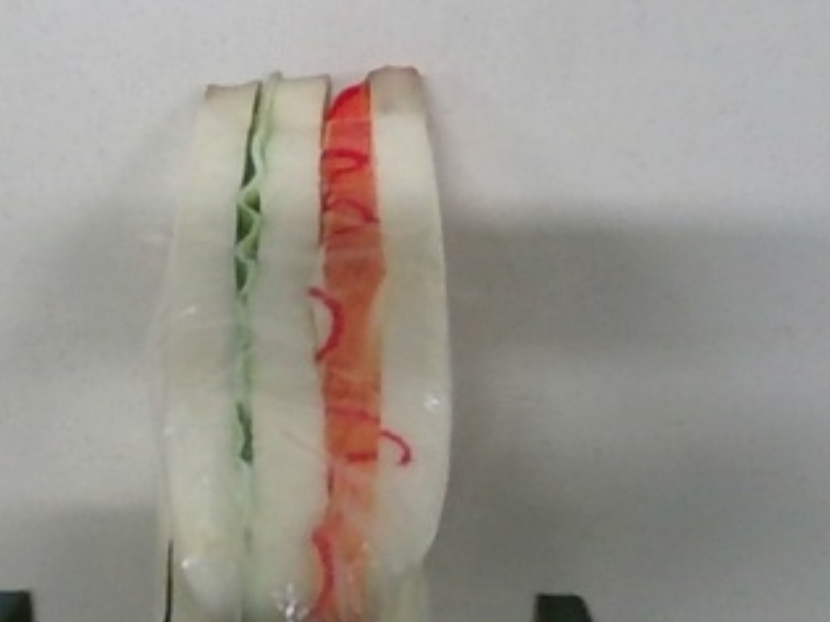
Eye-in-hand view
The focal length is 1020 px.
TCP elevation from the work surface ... 77mm
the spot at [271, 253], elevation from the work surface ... 54mm
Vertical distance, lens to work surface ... 225mm
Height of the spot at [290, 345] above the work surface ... 67mm
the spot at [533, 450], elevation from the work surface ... 0mm
